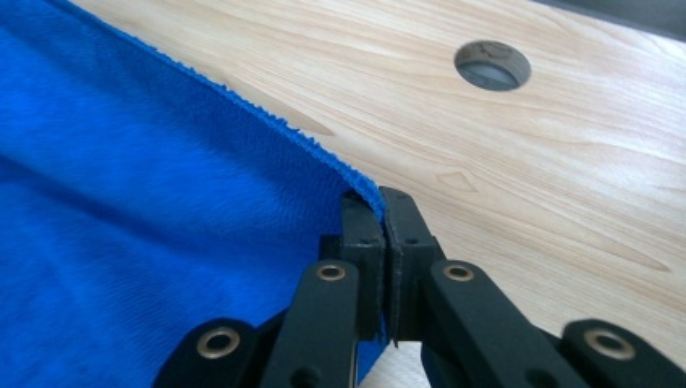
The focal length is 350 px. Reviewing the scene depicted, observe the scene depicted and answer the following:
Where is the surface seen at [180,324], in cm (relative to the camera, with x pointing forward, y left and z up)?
(14.7, 6.8, -5.5)

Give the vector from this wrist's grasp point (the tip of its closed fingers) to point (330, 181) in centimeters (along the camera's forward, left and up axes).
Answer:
(2.0, 1.3, 1.1)

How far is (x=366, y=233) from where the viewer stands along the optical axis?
0.084 meters

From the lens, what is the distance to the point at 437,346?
0.228 ft

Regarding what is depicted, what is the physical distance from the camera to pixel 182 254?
170 millimetres

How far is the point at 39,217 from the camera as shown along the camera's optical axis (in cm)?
17.8

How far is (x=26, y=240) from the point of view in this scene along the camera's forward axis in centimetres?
17.1

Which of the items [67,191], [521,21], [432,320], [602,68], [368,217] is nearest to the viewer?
[432,320]

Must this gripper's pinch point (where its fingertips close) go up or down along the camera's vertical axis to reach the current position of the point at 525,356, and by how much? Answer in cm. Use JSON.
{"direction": "down", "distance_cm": 1.6}

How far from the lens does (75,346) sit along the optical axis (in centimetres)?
13.9

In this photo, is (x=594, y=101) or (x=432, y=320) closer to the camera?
(x=432, y=320)

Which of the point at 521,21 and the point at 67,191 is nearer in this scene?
the point at 67,191

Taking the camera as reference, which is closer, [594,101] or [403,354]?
[403,354]

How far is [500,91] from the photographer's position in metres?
0.221

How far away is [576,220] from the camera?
17.5 centimetres

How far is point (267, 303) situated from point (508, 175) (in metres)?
0.140

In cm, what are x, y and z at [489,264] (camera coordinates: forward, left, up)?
(16.5, -6.9, -3.3)

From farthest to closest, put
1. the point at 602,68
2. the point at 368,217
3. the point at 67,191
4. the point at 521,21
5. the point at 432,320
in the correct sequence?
the point at 521,21, the point at 602,68, the point at 67,191, the point at 368,217, the point at 432,320

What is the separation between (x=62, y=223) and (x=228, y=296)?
0.321 feet

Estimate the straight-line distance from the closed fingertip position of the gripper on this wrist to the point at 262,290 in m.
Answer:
0.074

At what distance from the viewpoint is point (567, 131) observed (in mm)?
204

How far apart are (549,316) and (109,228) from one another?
0.213 metres

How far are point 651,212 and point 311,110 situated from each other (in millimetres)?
189

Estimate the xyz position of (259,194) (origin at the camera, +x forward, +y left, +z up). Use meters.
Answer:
(0.164, 0.038, -0.001)

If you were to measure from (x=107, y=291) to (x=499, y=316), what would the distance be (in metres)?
0.164

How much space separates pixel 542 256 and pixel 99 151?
0.235 metres

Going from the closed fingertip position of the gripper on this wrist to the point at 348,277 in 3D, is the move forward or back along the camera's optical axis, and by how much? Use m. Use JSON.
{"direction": "back", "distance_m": 0.043}
